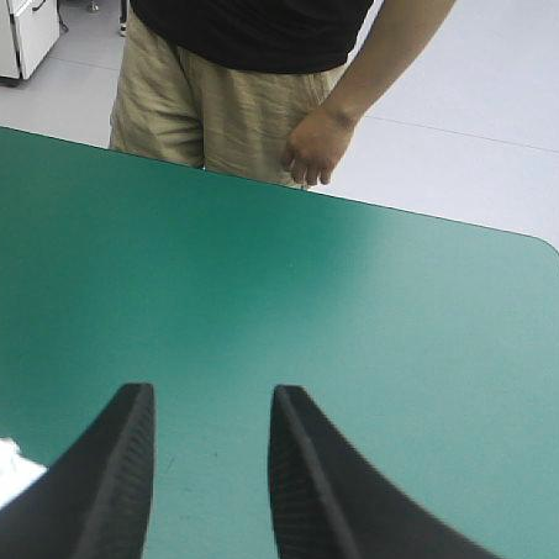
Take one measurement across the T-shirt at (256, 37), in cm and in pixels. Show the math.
True size: about 25.3 cm
Endpoints: (163, 37), (356, 37)
Apparent size = 356 - 163 = 193 px
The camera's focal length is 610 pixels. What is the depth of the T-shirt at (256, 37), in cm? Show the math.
Depth = focal length * true size / apparent size = 610 * 25.3 / 193 = 80.0 cm
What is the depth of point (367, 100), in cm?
75.9
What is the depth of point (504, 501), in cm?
50.2
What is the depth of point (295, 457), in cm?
9.5
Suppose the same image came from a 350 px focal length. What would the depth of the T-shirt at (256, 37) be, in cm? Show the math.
Depth = focal length * true size / apparent size = 350 * 25.3 / 193 = 45.9 cm
